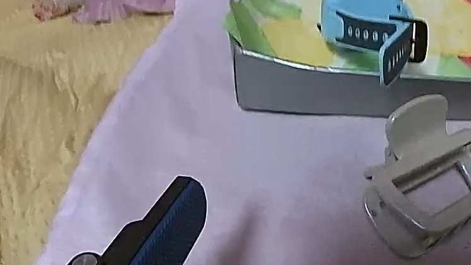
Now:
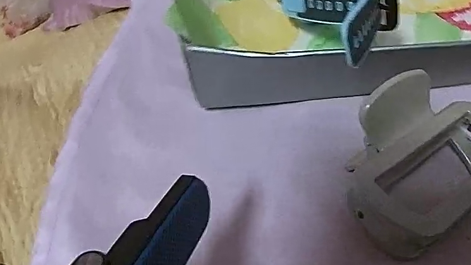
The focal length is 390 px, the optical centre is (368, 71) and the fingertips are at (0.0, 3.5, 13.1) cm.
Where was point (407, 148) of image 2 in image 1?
[422, 159]
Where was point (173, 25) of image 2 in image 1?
[229, 29]
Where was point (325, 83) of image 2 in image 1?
[355, 101]
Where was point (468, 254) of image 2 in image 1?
[465, 262]
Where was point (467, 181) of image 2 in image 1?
[470, 195]
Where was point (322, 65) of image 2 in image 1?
[356, 84]
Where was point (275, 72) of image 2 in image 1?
[314, 85]
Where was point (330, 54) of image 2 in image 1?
[365, 75]
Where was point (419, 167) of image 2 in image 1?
[428, 182]
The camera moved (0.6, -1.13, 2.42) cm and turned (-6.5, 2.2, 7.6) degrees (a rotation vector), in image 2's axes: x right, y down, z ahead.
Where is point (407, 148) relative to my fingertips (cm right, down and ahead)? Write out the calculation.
Same point in image 1: (422, 159)
Lens distortion: small
With the camera's turn undone = (422, 159) rotated by (6.5, -2.2, -7.6) degrees = (414, 107)
Shift in y = 107 − 148 = -41 px
Pixels from centre = 107 − 71 = 36 px
Depth = (focal length × move down − pixels from centre × move ahead) / shift = (390 × (-1.13) − 36 × 2.42) / (-41) = (-440.7 − 87.12) / (-41) = -527.82 / (-41) = 12.9 cm
Right of the camera = (x − centre x) × depth / focal length = (407 − 368) × 12.9 / 390 = 1.3 cm
Down from the camera = (y − centre y) × depth / focal length = (148 − 71) × 12.9 / 390 = 2.5 cm
Offset = (right, down, depth) − fingertips = (1.3, 2.5, 12.9) − (0.0, 3.5, 13.1) = (1.3, -1.0, -0.2) cm
Would the fingertips close on that exact spot? yes
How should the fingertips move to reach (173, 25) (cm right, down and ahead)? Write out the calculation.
Same point in image 1: (229, 29)
Lens distortion: too large to triangulate
Estimated depth ≈ 15.5 cm
Right of the camera ≈ -8.6 cm
Down from the camera ≈ -2.0 cm
Offset = (right, down, depth) − fingertips = (-8.6, -2.0, 15.5) − (0.0, 3.5, 13.1) = (-8.6, -5.5, 2.4) cm
Would the fingertips close on that exact spot? no
